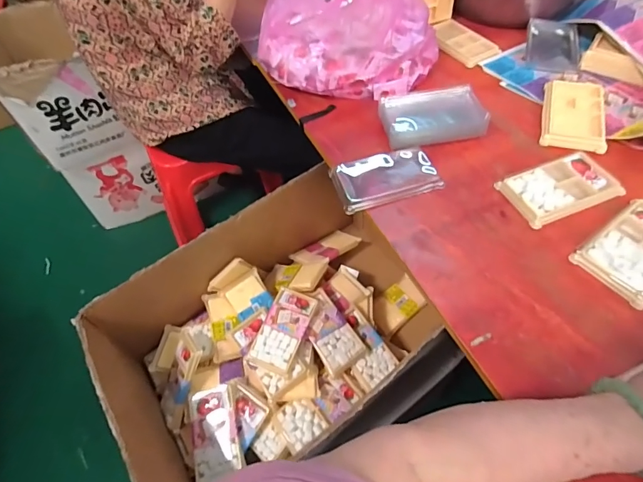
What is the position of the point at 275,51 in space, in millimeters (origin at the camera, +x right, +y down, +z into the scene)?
(-79, -322, 667)

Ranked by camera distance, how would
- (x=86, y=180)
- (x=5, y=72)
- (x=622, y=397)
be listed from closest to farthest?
(x=622, y=397) < (x=5, y=72) < (x=86, y=180)

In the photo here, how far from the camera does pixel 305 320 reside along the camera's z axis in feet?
2.244

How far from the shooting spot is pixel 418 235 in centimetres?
50.3

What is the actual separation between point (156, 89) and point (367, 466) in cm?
76.6

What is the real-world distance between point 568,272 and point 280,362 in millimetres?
418

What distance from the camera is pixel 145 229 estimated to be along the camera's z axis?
149.8 centimetres

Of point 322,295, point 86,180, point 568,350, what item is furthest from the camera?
point 86,180

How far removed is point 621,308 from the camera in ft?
1.406

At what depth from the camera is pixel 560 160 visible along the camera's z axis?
53.7 centimetres

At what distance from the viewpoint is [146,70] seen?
2.526 feet

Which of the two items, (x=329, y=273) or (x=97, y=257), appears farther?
(x=97, y=257)

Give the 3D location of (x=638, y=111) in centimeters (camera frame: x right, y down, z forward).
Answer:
(46.9, -19.4, 59.0)

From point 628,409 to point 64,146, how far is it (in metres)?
1.283

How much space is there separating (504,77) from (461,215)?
312mm

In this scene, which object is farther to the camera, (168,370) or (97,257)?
(97,257)

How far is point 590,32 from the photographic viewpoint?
672 mm

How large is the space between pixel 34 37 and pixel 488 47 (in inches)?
51.33

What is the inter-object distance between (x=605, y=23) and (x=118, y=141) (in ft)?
3.885

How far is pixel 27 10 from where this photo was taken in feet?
3.814

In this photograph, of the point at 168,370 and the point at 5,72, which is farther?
the point at 5,72

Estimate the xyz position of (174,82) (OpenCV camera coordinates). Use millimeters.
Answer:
(-293, -319, 794)

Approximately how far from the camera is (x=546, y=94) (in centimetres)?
62.4
